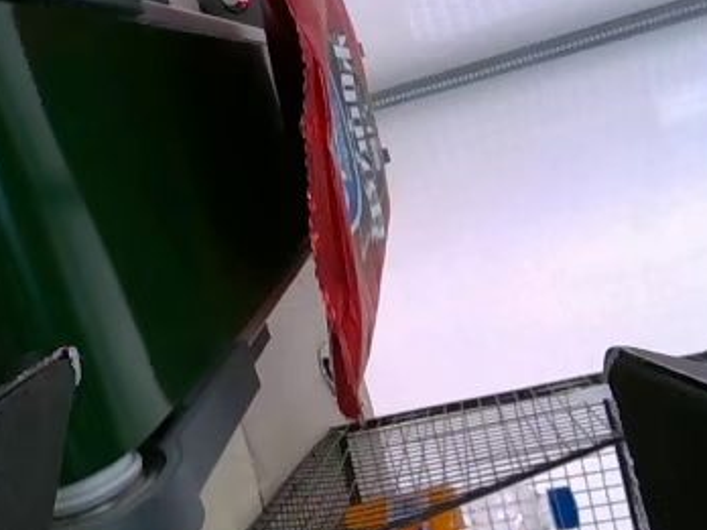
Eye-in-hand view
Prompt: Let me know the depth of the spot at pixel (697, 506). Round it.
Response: Estimated at 9 centimeters.

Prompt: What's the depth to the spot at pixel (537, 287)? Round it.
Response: Estimated at 79 centimeters.

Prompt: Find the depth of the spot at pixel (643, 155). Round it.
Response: Maybe 77 centimeters.

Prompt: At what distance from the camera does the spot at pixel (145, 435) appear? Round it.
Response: Somewhere near 13 centimeters.

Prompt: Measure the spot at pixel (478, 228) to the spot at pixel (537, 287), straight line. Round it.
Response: My estimate is 8 centimeters.

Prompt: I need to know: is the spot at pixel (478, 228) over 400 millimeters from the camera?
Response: yes

